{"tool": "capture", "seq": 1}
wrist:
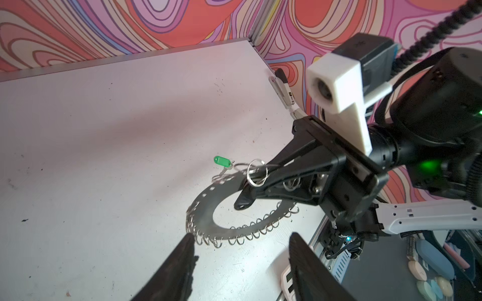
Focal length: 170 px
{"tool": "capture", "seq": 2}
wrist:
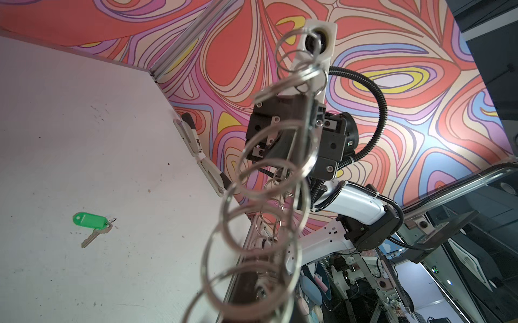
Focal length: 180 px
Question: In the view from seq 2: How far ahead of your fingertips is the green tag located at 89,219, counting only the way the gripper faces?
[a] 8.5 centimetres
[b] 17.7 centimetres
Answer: [b] 17.7 centimetres

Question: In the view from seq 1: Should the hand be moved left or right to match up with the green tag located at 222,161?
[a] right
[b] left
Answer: [b] left

